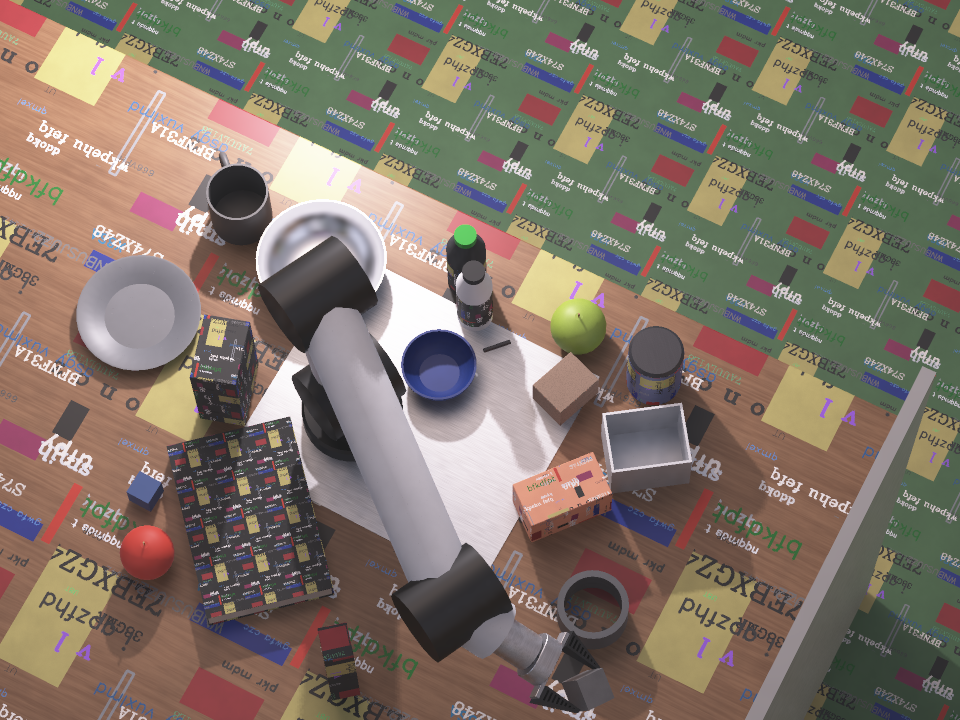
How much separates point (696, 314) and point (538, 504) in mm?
1070

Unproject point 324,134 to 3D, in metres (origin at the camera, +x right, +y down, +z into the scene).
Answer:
(-0.257, -0.373, 5.479)

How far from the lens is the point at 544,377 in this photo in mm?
4437

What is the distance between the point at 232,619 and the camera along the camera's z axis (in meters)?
4.369

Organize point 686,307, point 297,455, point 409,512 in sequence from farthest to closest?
point 686,307 > point 297,455 > point 409,512

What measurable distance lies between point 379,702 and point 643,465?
478 millimetres

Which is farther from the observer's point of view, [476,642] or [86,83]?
[86,83]

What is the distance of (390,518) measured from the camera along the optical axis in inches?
161.81

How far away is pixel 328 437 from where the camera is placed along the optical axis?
174.22 inches

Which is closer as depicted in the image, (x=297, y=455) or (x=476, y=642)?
(x=476, y=642)

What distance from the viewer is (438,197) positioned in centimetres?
543.4

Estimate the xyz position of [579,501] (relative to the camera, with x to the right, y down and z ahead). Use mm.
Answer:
(131, 186, 4352)

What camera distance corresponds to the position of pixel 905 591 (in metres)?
5.176

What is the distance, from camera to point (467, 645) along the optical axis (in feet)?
13.488

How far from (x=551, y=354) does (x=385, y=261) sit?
10.18 inches

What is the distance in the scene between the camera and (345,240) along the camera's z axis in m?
4.560

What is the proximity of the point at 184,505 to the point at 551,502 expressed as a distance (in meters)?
0.488
